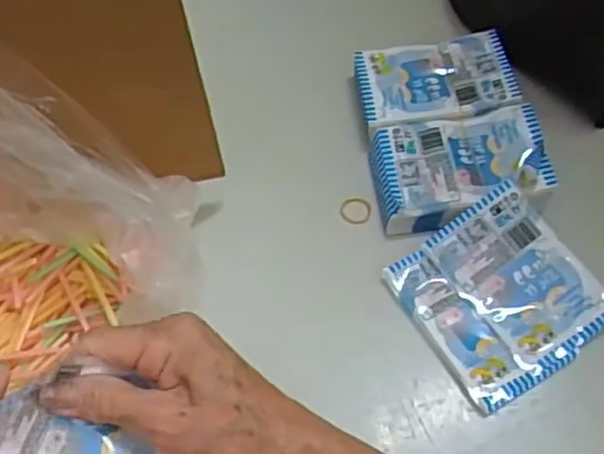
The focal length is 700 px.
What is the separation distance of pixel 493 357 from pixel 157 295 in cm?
20.0

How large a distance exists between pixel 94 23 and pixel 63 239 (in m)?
0.150

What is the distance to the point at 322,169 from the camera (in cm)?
49.4

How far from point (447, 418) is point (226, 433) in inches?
6.35

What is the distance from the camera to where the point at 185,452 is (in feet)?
0.983

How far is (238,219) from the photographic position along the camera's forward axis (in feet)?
1.545

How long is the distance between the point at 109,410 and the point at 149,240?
0.108m

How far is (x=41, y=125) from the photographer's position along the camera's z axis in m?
0.338

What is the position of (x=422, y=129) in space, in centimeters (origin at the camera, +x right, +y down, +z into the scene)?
(8.2, -6.6, 48.2)

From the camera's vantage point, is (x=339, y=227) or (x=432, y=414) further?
(x=339, y=227)

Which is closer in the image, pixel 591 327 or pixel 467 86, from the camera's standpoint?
pixel 591 327

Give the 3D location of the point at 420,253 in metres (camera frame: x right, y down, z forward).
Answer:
(0.076, 0.017, 0.453)

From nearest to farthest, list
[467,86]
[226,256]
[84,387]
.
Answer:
[84,387] → [226,256] → [467,86]

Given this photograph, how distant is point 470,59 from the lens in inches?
20.08

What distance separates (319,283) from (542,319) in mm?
137

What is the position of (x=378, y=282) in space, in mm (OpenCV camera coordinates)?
(48, 35, 447)

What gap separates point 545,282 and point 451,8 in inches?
9.63

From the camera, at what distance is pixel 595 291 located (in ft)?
1.414

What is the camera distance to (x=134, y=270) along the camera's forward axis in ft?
1.246

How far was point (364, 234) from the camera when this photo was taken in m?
0.468

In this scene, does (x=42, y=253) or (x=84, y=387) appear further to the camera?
(x=42, y=253)

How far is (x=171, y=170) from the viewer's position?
42.1cm

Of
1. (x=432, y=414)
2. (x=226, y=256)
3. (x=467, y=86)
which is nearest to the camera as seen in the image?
(x=432, y=414)
